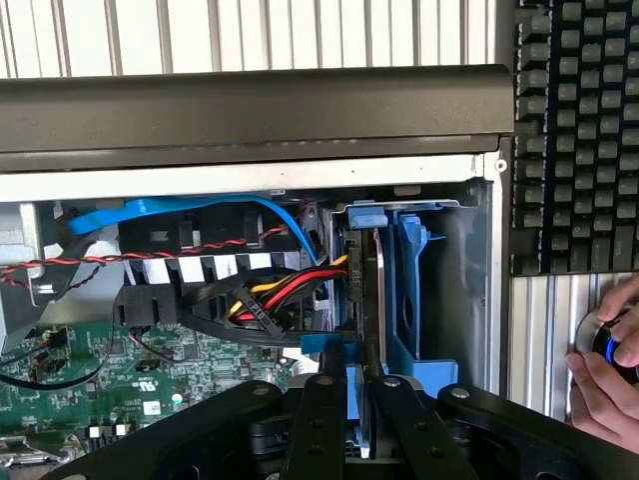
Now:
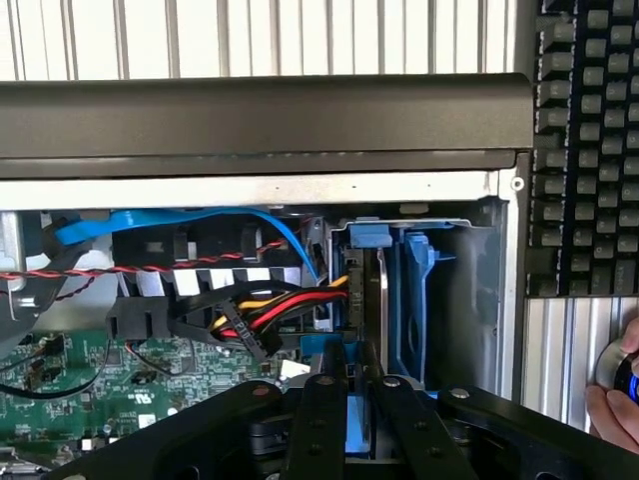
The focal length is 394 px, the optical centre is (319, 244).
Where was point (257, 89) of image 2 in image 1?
[260, 82]
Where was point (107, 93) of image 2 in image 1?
[119, 88]
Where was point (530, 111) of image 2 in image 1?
[511, 99]
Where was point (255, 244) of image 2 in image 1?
[256, 230]
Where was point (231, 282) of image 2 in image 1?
[234, 268]
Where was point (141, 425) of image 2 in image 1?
[145, 414]
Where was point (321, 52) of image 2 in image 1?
[311, 45]
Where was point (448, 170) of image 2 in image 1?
[438, 154]
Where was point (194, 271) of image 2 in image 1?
[198, 258]
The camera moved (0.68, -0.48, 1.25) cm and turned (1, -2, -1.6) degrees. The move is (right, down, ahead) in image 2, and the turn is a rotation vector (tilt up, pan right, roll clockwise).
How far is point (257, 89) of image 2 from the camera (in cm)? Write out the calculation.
In image 1: (260, 82)
Lens distortion: small
Without the rotation = (260, 82) rotated by (-1, 2, 1.6) degrees = (279, 89)
Parallax in x = 279 - 257 = 22 px
Pixels from centre = 279 - 319 = -40 px
Depth = (focal length × move right - pixels from centre × move ahead) / parallax = (394 × 0.68 - (-40) × 1.25) / 22 = (267.92 - (-50)) / 22 = 317.92 / 22 = 14.5 cm
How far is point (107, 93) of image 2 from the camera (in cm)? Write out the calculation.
In image 1: (119, 88)
Lens distortion: small
Without the rotation = (119, 88) rotated by (-1, 2, 1.6) degrees = (141, 93)
Parallax in x = 141 - 107 = 34 px
Pixels from centre = 141 - 319 = -178 px
Depth = (focal length × move right - pixels from centre × move ahead) / parallax = (394 × 0.68 - (-178) × 1.25) / 34 = (267.92 - (-222.5)) / 34 = 490.42 / 34 = 14.4 cm
